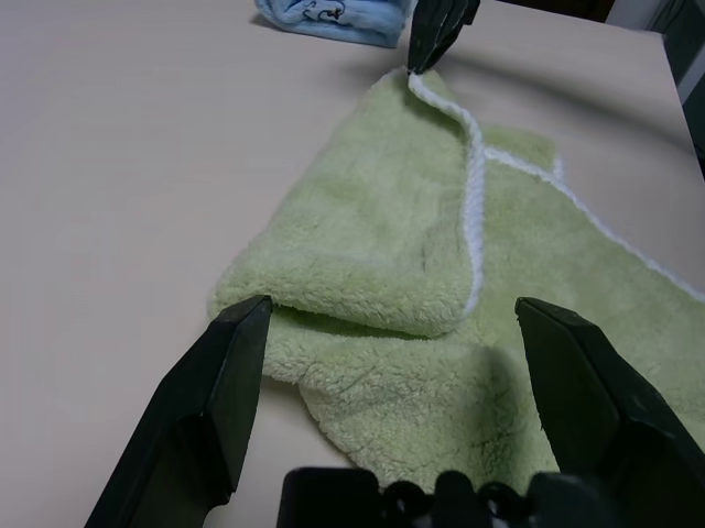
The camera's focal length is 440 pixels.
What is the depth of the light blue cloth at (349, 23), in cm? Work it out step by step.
Physical size ≈ 12.5 cm
Opposite edges: (273, 23), (403, 23)
Size in pixels = 403 - 273 = 130 px
Depth = focal length · physical size / size in pixels = 440 · 12.5 / 130 = 42.3 cm
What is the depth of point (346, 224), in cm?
18.6
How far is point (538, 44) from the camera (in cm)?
49.0
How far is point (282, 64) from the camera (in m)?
0.365
